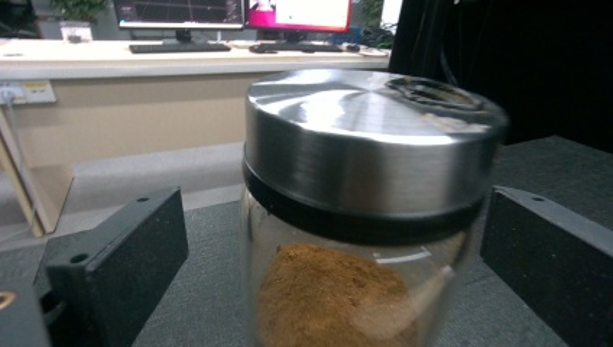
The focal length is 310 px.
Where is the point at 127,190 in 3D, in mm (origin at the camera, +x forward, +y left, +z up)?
(1789, 1022, -93)

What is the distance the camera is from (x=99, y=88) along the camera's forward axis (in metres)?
1.274

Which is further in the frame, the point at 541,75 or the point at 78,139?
the point at 78,139

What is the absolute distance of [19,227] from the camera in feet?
4.686

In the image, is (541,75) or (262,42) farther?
(262,42)

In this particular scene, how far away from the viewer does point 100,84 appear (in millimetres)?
1270

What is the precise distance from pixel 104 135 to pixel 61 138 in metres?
0.159

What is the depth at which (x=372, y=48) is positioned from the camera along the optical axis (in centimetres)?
186.7

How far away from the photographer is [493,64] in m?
1.259

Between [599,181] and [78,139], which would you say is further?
[78,139]

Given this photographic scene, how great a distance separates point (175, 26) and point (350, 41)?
1009mm

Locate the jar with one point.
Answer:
[362,180]

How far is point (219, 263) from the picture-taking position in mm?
481

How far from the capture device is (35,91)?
120.3 cm

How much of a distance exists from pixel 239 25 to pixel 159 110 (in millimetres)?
705

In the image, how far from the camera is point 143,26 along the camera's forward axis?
1.608 metres

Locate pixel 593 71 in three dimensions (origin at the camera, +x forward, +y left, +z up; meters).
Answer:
(0.983, -0.904, 0.322)

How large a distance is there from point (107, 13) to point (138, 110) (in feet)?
5.667
